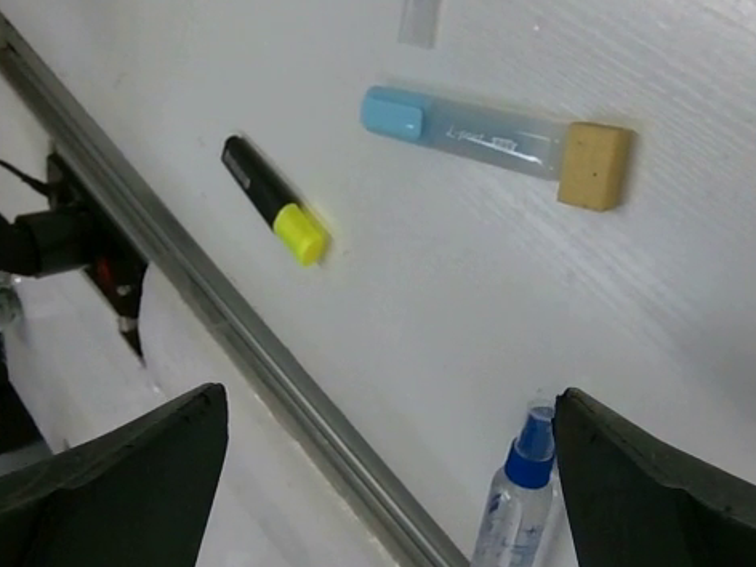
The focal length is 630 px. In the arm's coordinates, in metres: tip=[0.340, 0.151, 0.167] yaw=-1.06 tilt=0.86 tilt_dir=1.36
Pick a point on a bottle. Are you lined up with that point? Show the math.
Bottle: pixel (514, 518)
Where the gripper would land, going straight down: (648, 268)
Offset right in the picture ≈ -0.043 m
Offset up in the picture ≈ -0.133 m
Picture right, in the arm's axes = (cos(yaw), sin(yaw)) = (cos(-1.06), sin(-1.06)) = (0.489, -0.872)
Picture up, in the arm's axes = (-sin(yaw), cos(yaw)) = (0.872, 0.489)
Move = offset right × picture right + offset up × picture up = -0.043 × (0.489, -0.872) + (-0.133) × (0.872, 0.489) = (-0.137, -0.028) m
Target = tip + move = (0.340, 0.151) + (-0.137, -0.028) = (0.203, 0.123) m
Distance to move = √((-0.137)² + (-0.028)²) = 0.140 m
Lined up (within 0.02 m)? 0.140 ≥ 0.02, so no
